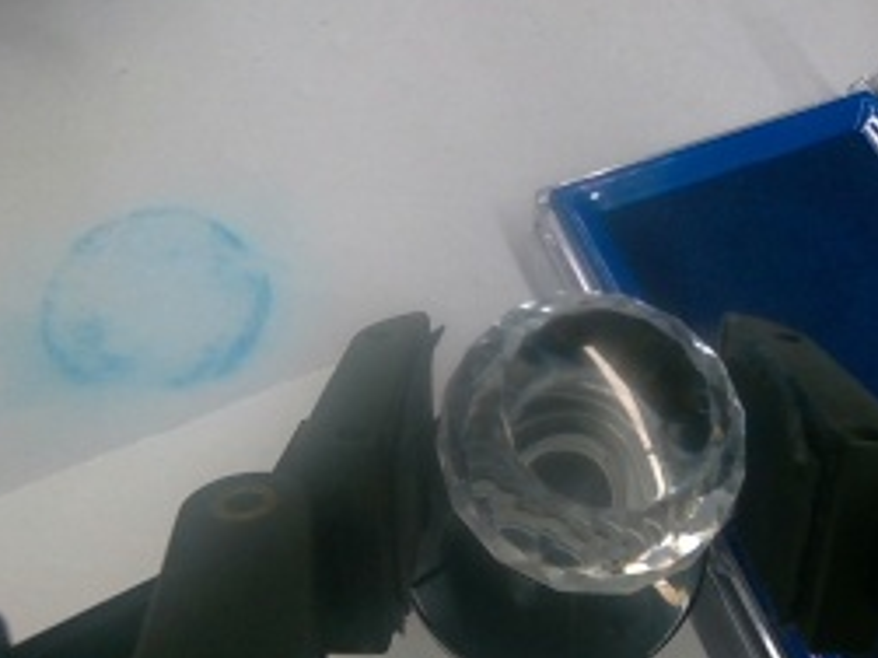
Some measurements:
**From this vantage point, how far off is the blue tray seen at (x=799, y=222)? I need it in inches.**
6

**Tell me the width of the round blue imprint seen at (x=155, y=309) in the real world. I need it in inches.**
2

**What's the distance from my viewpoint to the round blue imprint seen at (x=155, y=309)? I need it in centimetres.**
16

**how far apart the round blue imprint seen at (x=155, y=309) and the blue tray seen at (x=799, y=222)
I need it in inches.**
5

